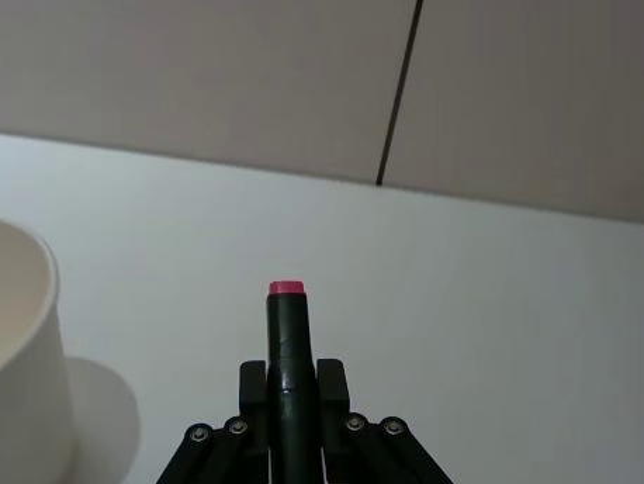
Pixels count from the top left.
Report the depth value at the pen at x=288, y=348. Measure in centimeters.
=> 17.0 cm
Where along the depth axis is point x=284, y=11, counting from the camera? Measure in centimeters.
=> 34.8 cm
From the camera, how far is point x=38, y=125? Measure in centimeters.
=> 41.9 cm
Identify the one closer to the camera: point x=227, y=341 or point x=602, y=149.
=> point x=227, y=341
